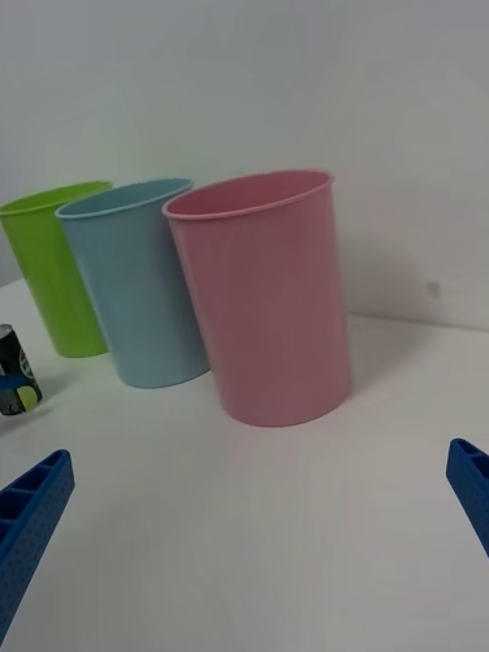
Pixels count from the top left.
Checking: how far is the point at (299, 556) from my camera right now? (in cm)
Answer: 36.2cm
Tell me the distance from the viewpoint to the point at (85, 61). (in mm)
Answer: 729mm
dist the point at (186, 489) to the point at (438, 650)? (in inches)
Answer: 9.1in
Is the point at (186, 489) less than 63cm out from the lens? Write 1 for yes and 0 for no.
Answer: 1
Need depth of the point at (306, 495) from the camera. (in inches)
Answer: 16.1in
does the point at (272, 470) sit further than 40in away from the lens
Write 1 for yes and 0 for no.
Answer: 0
